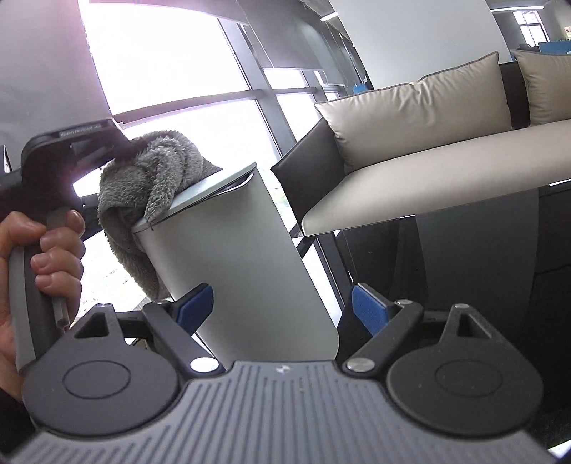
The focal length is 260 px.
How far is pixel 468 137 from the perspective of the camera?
101.7 cm

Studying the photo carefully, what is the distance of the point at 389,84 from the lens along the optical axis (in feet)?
4.487

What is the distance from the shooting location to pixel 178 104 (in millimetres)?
1425

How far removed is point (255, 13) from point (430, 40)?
204.9cm

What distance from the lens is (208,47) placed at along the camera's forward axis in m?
1.885

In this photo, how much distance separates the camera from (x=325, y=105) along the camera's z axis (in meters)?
1.304

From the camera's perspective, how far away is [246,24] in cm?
198.0

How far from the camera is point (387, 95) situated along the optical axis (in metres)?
1.145

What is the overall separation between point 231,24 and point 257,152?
56.30 inches

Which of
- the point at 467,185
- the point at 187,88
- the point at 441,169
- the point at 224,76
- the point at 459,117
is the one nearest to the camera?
the point at 467,185

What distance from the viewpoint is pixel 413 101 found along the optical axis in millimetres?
1076

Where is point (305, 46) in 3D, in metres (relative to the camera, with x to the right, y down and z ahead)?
(0.309, -2.777, 3.302)

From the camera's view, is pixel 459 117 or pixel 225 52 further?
pixel 225 52

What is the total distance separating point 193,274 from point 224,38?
9.189 ft

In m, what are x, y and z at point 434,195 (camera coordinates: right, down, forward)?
(0.462, -0.105, 0.721)

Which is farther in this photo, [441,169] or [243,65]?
[243,65]

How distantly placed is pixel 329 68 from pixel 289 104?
2.056 m

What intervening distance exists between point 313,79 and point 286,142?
1912mm

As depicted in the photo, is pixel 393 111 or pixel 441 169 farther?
pixel 393 111

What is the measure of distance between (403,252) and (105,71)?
5.431ft

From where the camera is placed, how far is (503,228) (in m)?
0.324

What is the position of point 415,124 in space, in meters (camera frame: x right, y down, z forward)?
(0.637, -0.514, 1.100)

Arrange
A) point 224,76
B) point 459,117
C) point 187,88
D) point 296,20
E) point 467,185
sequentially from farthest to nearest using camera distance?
point 296,20 → point 224,76 → point 187,88 → point 459,117 → point 467,185
